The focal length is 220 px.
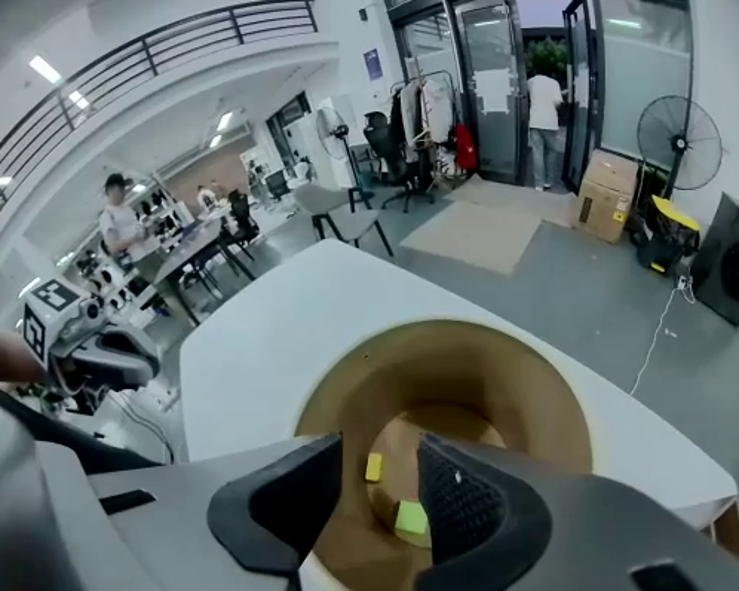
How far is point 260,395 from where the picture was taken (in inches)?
14.21

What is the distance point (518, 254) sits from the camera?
1.61m

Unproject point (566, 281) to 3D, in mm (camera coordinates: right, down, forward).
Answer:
(1392, -143, 1295)

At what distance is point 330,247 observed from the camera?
703mm

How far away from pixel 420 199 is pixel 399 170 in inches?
22.48

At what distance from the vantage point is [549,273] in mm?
1382

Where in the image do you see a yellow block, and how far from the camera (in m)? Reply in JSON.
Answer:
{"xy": [371, 467], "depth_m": 0.215}

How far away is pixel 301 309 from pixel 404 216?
2.33m

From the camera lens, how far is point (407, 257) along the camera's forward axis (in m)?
1.94

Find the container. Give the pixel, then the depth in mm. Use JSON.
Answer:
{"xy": [484, 352], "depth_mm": 161}

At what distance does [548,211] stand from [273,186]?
5514 millimetres

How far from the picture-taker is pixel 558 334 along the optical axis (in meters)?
1.04

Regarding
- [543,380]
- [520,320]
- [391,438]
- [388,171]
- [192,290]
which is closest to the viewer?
[543,380]

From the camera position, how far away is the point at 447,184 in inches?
116.28

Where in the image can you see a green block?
(411,520)

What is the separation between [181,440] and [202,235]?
1.72m

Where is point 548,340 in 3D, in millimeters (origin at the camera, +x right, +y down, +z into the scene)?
(1009, 229, 1042)

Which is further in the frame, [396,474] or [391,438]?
[391,438]

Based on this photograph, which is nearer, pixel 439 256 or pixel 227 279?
pixel 439 256

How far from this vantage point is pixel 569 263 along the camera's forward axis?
140.4 centimetres
